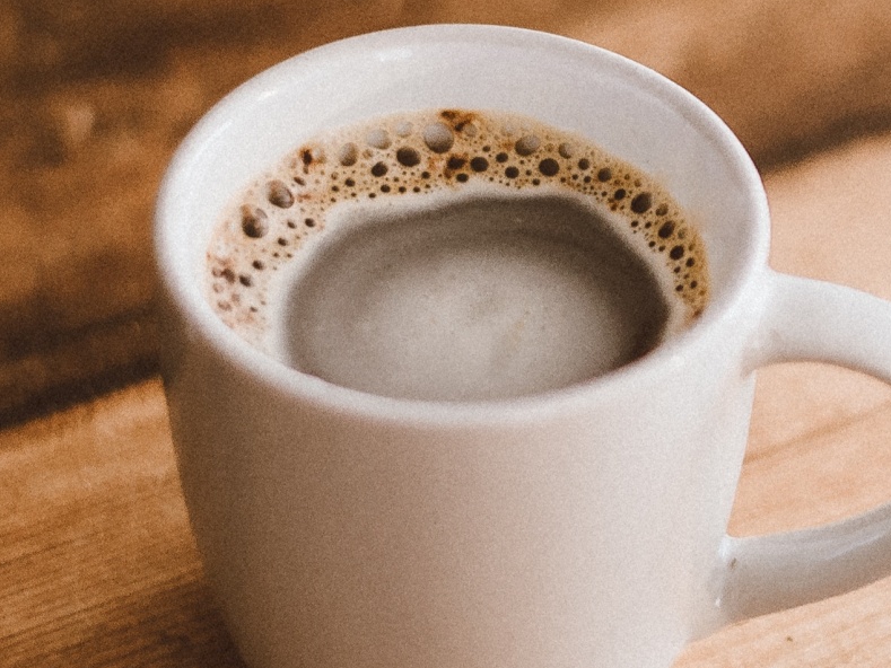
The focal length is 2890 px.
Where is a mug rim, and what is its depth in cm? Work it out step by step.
Location: (447, 411)
Edge pixels: (157, 251), (769, 234)
Apparent size = √((769 − 157)² + (251 − 234)²) = 612 px
Actual size ≈ 8.1 cm
Distance from the camera = focal length × actual size ÷ apparent size = 2890 × 8.1 ÷ 612 = 38.2 cm
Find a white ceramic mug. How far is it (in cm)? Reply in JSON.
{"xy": [532, 486], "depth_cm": 37.1}
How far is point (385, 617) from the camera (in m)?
0.386
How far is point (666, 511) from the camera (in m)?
0.388
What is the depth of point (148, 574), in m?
0.449
